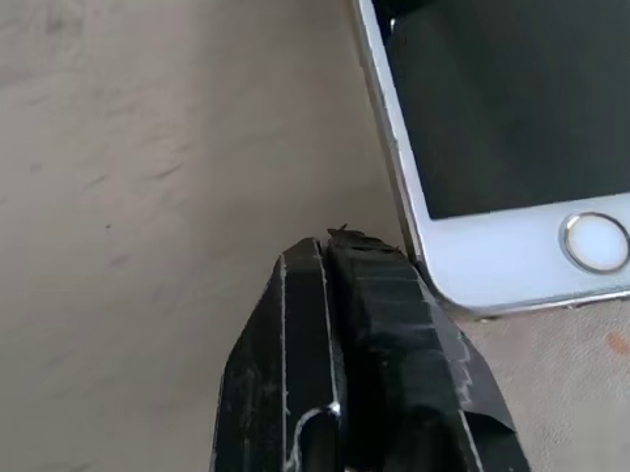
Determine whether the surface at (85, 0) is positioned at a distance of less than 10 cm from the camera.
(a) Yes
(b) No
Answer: b
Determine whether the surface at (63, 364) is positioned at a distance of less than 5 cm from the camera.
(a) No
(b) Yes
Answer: a
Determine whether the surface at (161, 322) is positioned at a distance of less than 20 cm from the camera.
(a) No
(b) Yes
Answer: b
